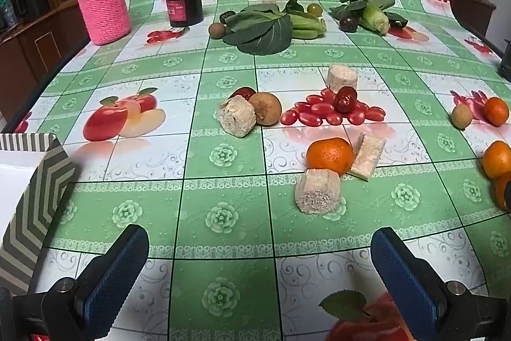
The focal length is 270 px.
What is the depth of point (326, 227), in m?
0.158
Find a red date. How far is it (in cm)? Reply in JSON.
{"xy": [345, 99], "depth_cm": 22.2}
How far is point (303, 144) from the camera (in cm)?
20.5
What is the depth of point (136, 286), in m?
0.132
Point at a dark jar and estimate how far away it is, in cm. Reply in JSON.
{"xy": [185, 5], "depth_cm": 36.1}
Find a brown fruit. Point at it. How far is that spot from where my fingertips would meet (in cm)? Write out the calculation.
Where the fingertips would meet: pixel (258, 227), depth ≈ 13.1 cm
Brown fruit: pixel (266, 109), depth ≈ 20.5 cm
Ahead = object depth - fingertip depth = 20.5 - 13.1 = 7.4 cm
Right of the fingertips ≈ 0.6 cm
Down from the fingertips ≈ -7.1 cm
Total distance = √(ahead² + right² + down²) = √(7.4² + 0.6² + (-7.1)²) = 10.3 cm
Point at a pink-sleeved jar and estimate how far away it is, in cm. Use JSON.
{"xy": [104, 1], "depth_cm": 32.1}
